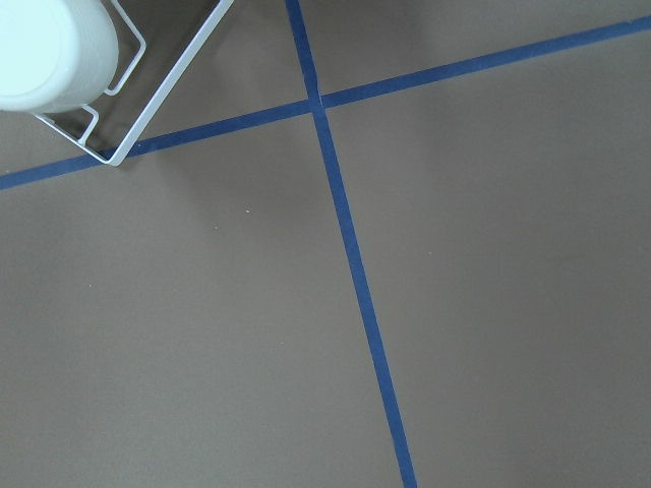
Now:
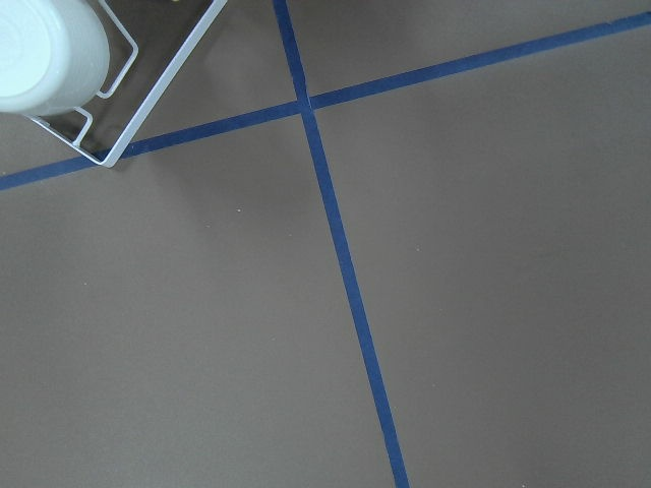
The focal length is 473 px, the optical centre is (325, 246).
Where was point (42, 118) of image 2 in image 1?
[47, 116]
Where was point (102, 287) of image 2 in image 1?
[107, 288]
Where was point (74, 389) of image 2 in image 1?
[78, 393]
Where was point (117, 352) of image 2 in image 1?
[122, 355]
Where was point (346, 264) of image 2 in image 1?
[356, 267]
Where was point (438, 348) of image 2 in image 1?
[450, 353]
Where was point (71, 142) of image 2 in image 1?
[77, 140]
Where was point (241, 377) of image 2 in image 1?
[249, 381]
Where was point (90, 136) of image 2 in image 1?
[95, 134]
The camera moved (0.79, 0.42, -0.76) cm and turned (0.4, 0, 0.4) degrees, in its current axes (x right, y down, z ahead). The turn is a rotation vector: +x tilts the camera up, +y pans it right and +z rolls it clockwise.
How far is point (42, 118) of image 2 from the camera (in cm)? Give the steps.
Match in image 1: (47, 116)
Lens distortion: small
Corrected for the turn = (47, 116) rotated by (-0.4, 0, -0.4) degrees = (47, 121)
Shift in x = 47 - 42 = 5 px, too small to triangulate
Estimated depth ~ 34.9 cm
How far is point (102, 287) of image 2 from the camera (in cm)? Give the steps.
Match in image 1: (107, 288)
Lens distortion: small
Corrected for the turn = (107, 288) rotated by (-0.4, 0, -0.4) degrees = (107, 293)
Shift in y = 293 - 287 = 6 px, too small to triangulate
Estimated depth ~ 35.9 cm
